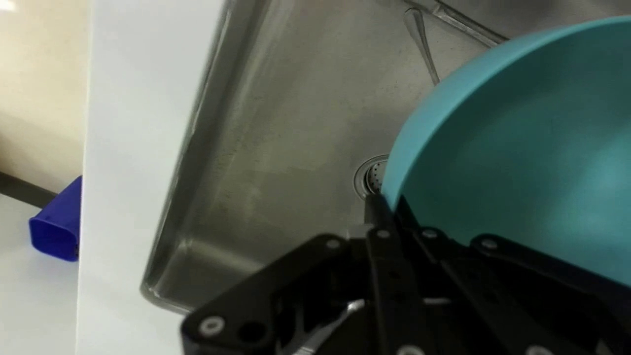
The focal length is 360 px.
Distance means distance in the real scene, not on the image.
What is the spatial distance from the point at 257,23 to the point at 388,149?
0.25m

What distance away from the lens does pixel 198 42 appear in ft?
0.97

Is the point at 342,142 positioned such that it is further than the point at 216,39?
Yes

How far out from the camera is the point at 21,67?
1.34 metres

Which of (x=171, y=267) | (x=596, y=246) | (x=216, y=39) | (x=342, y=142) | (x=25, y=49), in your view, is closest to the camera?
(x=596, y=246)

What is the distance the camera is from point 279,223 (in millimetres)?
654

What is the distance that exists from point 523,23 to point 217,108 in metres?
0.34

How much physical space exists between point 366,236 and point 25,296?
188.5 centimetres

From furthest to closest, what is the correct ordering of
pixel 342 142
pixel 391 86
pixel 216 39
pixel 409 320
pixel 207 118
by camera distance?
1. pixel 342 142
2. pixel 391 86
3. pixel 207 118
4. pixel 216 39
5. pixel 409 320

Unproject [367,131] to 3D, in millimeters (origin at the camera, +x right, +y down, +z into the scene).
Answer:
(67, -66, 504)

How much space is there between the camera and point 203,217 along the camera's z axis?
0.62 meters

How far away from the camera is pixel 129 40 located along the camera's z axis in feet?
0.99

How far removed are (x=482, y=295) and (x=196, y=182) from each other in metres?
0.49

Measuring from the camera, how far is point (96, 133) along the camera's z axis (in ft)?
1.23

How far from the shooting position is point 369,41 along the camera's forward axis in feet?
1.37

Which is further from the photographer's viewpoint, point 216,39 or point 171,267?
point 171,267

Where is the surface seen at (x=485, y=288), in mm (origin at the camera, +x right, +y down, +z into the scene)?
(42, 28, 92)

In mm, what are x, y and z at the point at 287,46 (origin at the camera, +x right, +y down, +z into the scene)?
(-37, -156, 427)

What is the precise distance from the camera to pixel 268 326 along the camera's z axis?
0.09 metres

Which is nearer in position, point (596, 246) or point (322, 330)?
point (322, 330)

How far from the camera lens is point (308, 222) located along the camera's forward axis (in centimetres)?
64.7

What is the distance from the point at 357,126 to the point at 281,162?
0.13 metres

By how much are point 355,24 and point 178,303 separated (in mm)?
511
